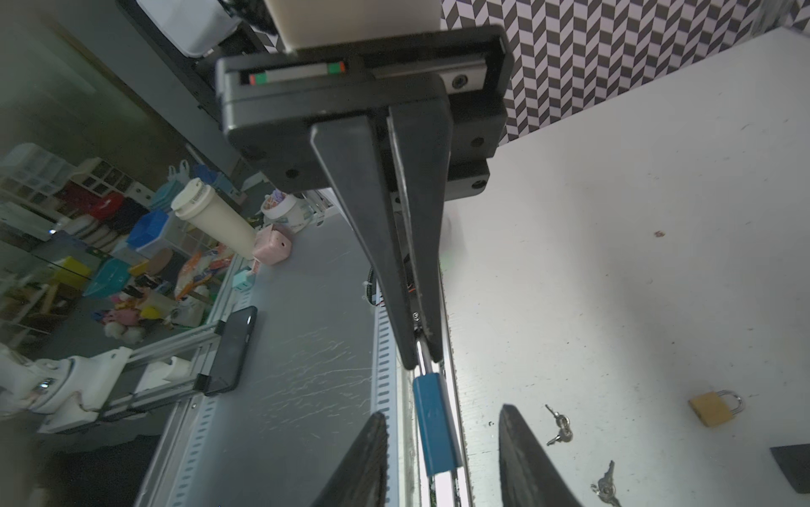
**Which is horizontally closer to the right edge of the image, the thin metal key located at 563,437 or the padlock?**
the padlock

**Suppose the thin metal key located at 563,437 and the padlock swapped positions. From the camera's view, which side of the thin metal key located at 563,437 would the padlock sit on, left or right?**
left

